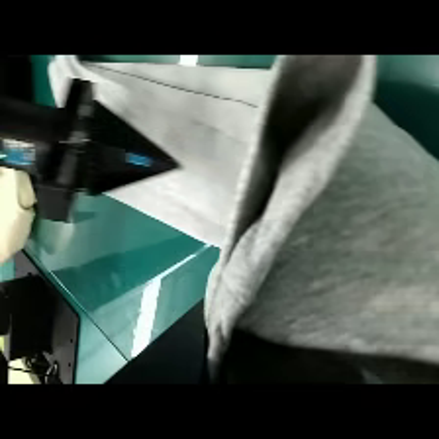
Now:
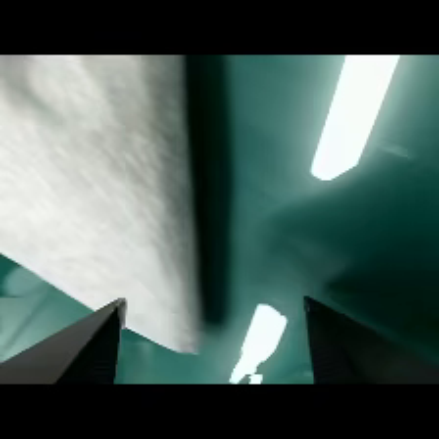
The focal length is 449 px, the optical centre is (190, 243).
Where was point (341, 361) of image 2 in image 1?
on the gripper
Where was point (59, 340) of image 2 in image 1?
on the gripper
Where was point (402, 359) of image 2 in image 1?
on the gripper
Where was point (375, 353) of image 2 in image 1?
on the gripper
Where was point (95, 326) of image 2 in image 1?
on the gripper
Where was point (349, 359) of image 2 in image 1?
on the gripper
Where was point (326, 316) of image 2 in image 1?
on the gripper
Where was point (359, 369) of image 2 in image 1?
on the gripper
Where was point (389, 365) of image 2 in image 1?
on the gripper
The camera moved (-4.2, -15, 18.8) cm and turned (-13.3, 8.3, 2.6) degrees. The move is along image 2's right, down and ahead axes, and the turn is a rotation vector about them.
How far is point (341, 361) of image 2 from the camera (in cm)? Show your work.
Same point in image 1: it moves with the camera, so can't triangulate
Depth: about 13.7 cm
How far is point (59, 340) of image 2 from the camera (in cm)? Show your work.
Same point in image 1: it moves with the camera, so can't triangulate
Depth: about 12.7 cm
